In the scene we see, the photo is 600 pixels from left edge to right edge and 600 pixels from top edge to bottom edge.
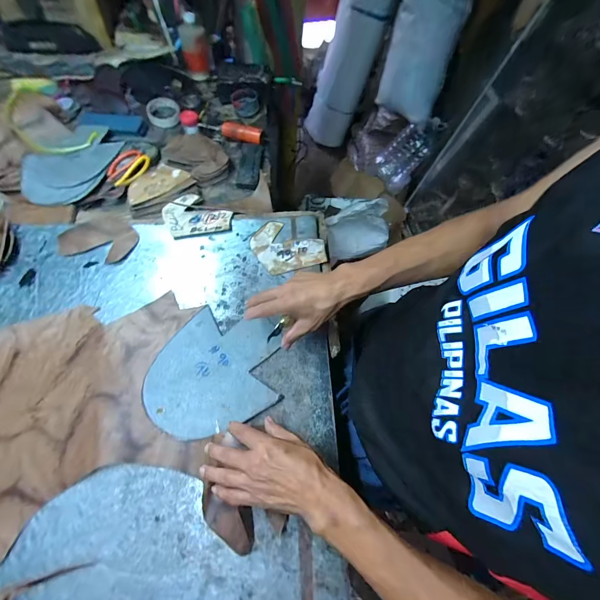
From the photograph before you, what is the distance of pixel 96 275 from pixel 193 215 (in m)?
0.217

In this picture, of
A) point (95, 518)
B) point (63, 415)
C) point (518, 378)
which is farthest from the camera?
point (63, 415)

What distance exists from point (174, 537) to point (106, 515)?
96 mm

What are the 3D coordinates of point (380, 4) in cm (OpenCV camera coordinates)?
(40.1, -146.4, 147.8)

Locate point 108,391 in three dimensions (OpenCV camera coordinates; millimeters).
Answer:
(-295, 141, 460)

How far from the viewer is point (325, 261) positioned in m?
0.582

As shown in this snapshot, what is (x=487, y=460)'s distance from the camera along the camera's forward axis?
0.217m

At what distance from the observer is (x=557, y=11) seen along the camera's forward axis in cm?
101.6

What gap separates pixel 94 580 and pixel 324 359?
1.312ft

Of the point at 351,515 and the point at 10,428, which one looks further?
the point at 10,428

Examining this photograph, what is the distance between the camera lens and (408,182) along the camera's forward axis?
166.1cm

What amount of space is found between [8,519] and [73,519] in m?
0.080

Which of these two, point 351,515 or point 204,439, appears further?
point 204,439

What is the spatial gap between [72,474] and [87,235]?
428 millimetres

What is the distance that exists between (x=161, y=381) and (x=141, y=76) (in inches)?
34.66

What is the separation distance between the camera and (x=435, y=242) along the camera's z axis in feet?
1.309

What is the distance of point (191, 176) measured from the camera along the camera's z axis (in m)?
0.674

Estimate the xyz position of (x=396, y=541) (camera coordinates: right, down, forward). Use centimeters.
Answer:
(9.0, 22.6, 27.9)

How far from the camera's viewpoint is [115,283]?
55.7 centimetres

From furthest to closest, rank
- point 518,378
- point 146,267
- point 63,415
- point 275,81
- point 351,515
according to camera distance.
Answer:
1. point 275,81
2. point 146,267
3. point 63,415
4. point 351,515
5. point 518,378

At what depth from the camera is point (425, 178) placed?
1.638 meters

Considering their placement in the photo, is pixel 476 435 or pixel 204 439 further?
pixel 204 439

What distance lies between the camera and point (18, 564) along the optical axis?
0.365 meters
